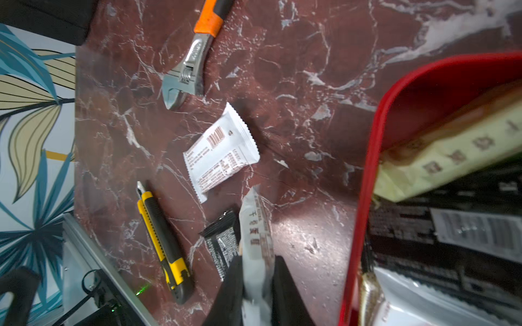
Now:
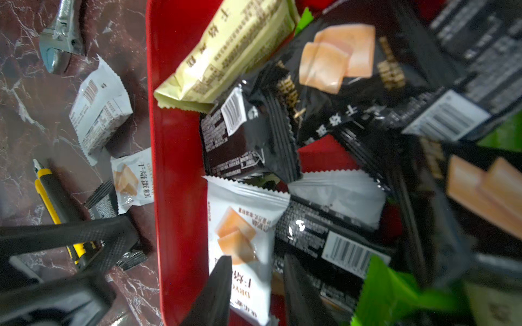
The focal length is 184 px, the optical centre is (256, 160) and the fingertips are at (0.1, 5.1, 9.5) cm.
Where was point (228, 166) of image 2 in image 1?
[421, 269]
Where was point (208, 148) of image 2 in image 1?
[378, 232]
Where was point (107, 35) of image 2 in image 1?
[231, 81]
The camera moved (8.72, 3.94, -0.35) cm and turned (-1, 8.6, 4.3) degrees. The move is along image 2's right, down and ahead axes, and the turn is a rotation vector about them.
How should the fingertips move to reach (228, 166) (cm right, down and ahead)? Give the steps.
In image 1: (421, 269)
Lens distortion: small
Corrected for the turn = (421, 269) rotated by (1, -8.6, -4.3) degrees = (382, 243)
Shift in x = 382 - 228 = 154 px
Pixels from centre = 382 - 256 = 126 px
Depth = (focal length × move right - pixels from centre × move ahead) / shift = (184 × 8.72 - 126 × (-0.35)) / 154 = (1604.48 - (-44.1)) / 154 = 1648.58 / 154 = 10.7 cm
Right of the camera = (x - centre x) × depth / focal length = (228 - 256) × 10.7 / 184 = -1.6 cm
Down from the camera = (y - centre y) × depth / focal length = (166 - 160) × 10.7 / 184 = 0.3 cm
Offset = (right, down, depth) - fingertips = (-1.6, 0.3, 10.7) - (0.1, 5.1, 9.5) = (-1.7, -4.8, 1.2) cm
Is that point where the fingertips would close? no
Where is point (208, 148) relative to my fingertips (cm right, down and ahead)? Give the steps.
In image 1: (378, 232)
Lens distortion: small
Corrected for the turn = (378, 232) rotated by (1, -8.6, -4.3) degrees = (345, 215)
Shift in x = 345 - 208 = 137 px
Pixels from centre = 345 - 256 = 89 px
Depth = (focal length × move right - pixels from centre × move ahead) / shift = (184 × 8.72 - 89 × (-0.35)) / 137 = (1604.48 - (-31.15)) / 137 = 1635.63 / 137 = 11.9 cm
Right of the camera = (x - centre x) × depth / focal length = (208 - 256) × 11.9 / 184 = -3.1 cm
Down from the camera = (y - centre y) × depth / focal length = (148 - 160) × 11.9 / 184 = -0.8 cm
Offset = (right, down, depth) - fingertips = (-3.1, -0.8, 11.9) - (0.1, 5.1, 9.5) = (-3.2, -5.9, 2.4) cm
Is that point where the fingertips would close? no
